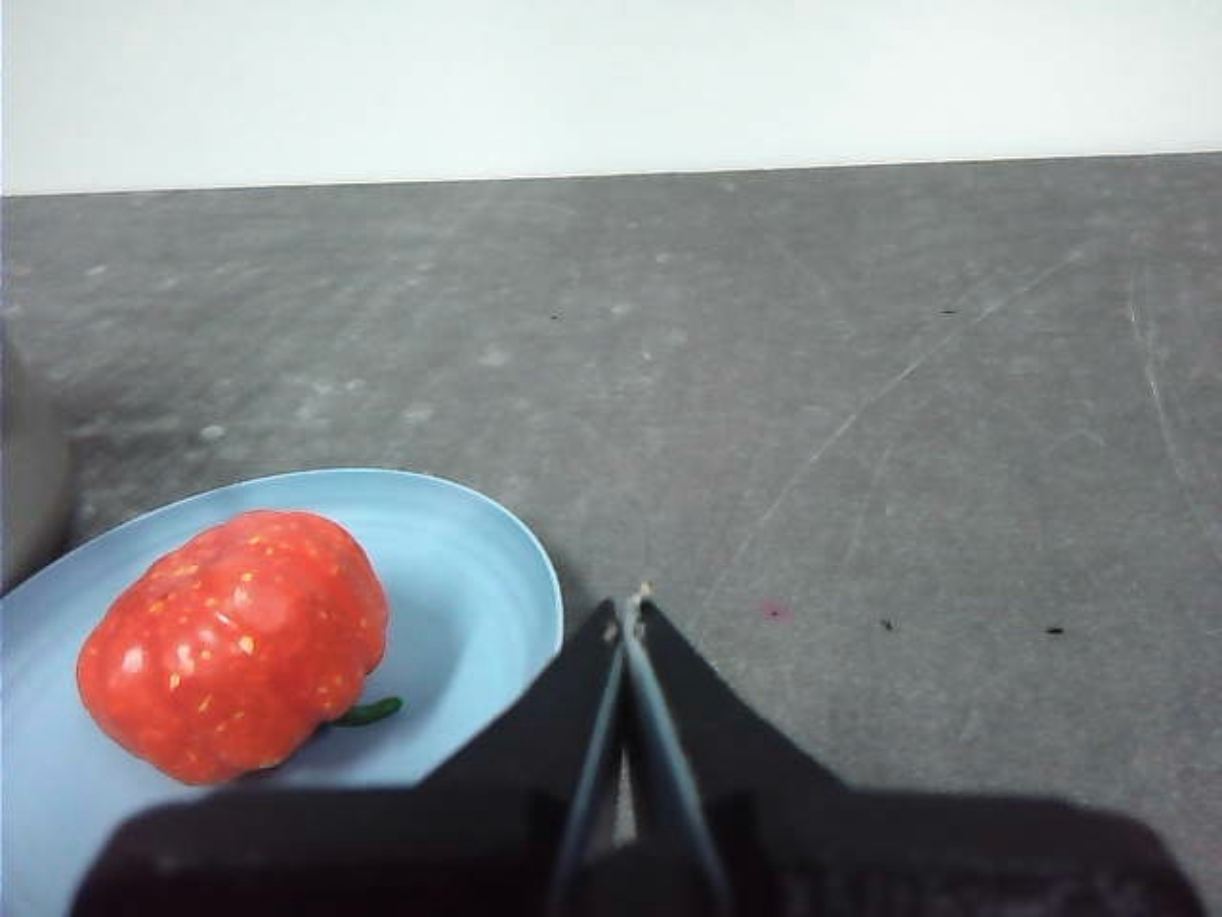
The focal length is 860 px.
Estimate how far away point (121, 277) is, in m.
0.62
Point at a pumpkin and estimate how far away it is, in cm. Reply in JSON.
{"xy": [233, 640], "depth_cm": 22.3}
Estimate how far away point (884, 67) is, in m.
0.67
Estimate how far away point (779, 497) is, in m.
0.35
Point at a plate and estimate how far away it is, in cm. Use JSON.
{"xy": [468, 553], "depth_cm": 32.1}
